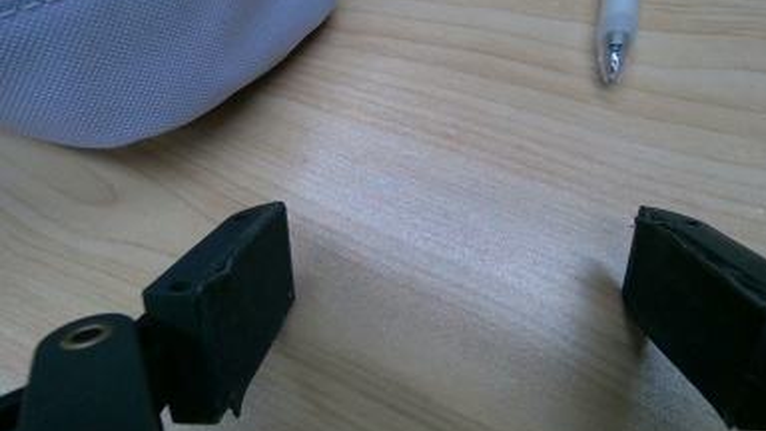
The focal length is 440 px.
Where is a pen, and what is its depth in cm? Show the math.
Pixel: (611, 38)
Edge pixels: (597, 26), (635, 31)
Size in the image = √((635 - 597)² + (31 - 26)²) = 38 px
True size ≈ 1.1 cm
Distance = focal length × true size / size in the image = 440 × 1.1 / 38 = 12.7 cm
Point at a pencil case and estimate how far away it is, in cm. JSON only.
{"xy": [130, 50], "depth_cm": 9.0}
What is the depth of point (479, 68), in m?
0.14
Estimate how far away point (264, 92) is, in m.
0.13
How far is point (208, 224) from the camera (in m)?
0.11
